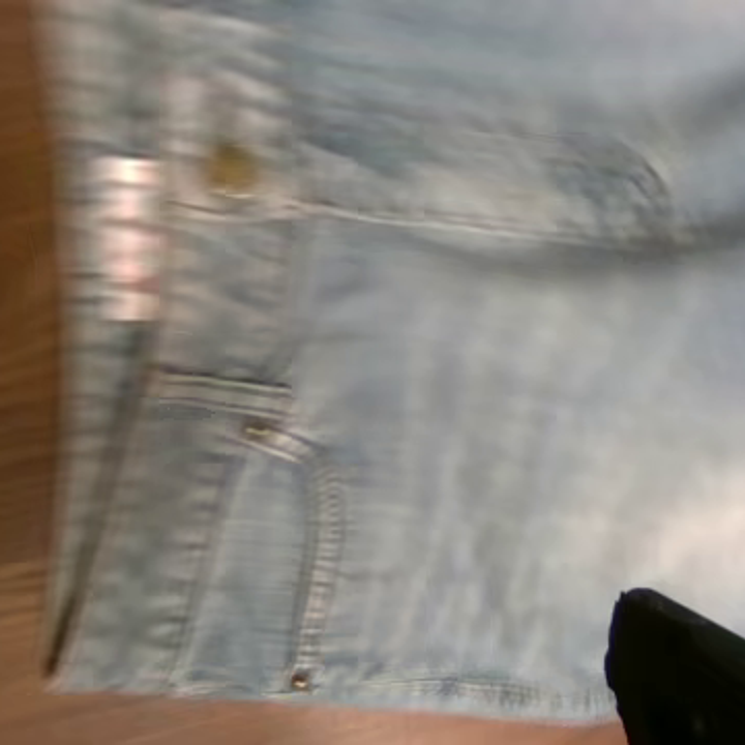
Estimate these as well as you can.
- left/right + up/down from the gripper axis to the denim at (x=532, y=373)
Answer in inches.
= right by 3.8, down by 1.8
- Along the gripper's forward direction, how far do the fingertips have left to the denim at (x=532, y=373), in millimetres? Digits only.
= 170
